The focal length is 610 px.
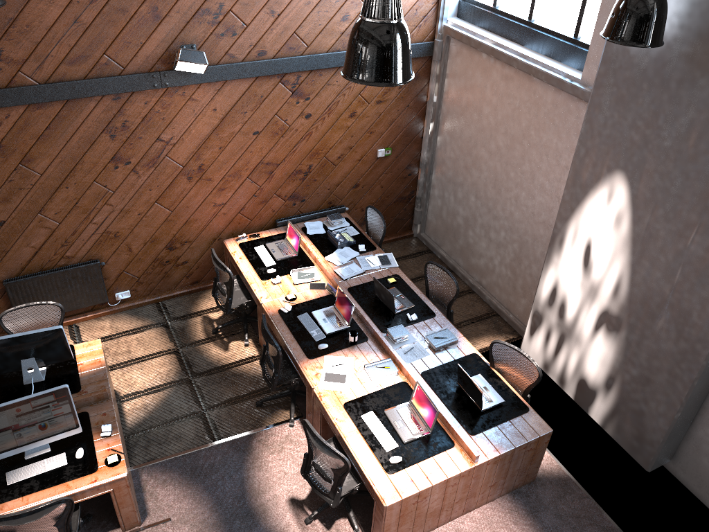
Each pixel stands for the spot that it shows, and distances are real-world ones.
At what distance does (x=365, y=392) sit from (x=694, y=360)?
9.31ft

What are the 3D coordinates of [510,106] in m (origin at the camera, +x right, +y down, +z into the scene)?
(1.75, -1.79, 6.89)

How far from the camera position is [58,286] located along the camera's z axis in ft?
23.1

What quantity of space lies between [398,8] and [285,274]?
13.7ft

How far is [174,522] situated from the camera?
5404 mm

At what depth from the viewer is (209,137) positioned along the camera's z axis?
7004 millimetres

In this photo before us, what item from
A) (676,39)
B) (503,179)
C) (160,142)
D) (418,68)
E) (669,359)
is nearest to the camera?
(676,39)

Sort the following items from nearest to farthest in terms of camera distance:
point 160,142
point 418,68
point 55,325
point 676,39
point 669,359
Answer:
point 676,39
point 669,359
point 55,325
point 160,142
point 418,68

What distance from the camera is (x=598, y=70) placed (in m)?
5.31

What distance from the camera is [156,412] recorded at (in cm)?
639

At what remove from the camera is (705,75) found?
14.7 feet

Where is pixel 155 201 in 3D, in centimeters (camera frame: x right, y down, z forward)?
(-232, -75, 716)

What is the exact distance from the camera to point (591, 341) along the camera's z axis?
20.2 feet

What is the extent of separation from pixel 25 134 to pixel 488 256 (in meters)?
5.45

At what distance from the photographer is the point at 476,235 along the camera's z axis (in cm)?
805

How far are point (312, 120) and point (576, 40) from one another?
10.1 ft

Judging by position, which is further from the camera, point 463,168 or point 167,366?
point 463,168

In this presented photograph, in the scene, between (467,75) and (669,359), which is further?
(467,75)

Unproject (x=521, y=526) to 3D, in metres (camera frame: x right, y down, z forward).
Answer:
(1.51, 2.34, 5.53)

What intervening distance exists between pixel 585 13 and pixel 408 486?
479 cm

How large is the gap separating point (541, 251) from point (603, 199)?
1473 mm

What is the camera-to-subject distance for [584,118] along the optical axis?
5576 millimetres

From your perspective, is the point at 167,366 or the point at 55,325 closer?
the point at 55,325
